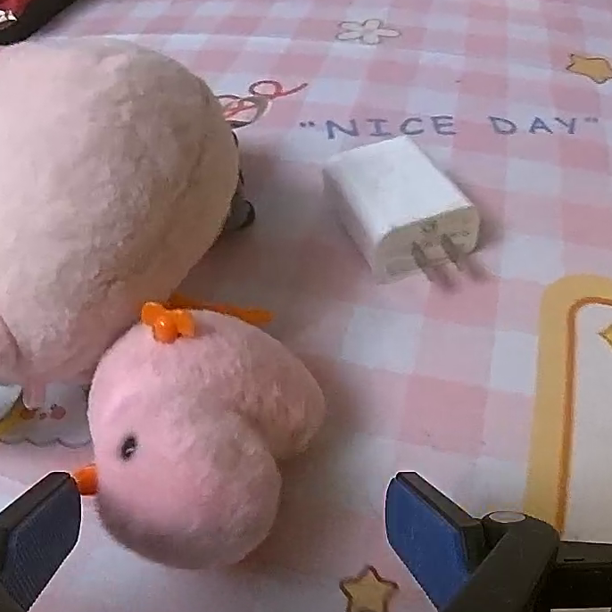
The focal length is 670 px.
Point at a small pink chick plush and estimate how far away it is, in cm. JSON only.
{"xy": [196, 439], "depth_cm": 15.5}
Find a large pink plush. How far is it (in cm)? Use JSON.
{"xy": [94, 216], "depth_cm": 17.0}
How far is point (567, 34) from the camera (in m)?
0.369
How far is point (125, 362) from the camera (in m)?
0.177
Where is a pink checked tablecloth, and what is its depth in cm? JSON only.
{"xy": [433, 2], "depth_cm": 41.2}
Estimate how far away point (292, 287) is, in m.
0.257
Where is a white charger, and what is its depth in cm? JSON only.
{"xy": [401, 220], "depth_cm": 23.4}
